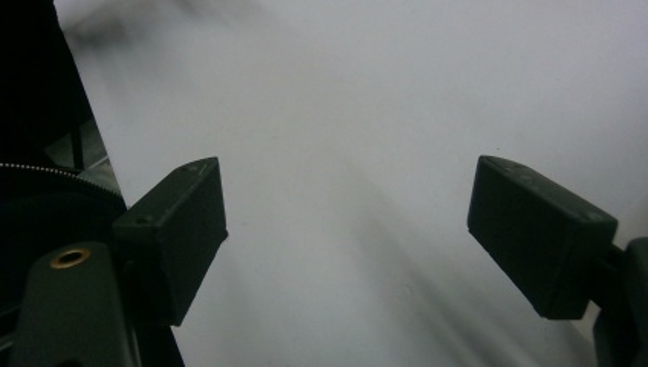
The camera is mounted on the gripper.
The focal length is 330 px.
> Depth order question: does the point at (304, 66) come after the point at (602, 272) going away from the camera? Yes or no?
yes
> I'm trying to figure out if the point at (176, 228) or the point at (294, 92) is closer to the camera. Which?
the point at (176, 228)
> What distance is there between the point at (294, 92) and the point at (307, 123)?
roughly 3.3 cm
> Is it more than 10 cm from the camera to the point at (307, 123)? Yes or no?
yes
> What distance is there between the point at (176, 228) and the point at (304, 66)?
roughly 19.6 cm
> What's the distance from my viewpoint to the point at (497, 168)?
roughly 9.1 cm
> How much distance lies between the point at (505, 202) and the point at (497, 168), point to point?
roughly 1.0 cm
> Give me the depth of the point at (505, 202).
roughly 8.7 cm
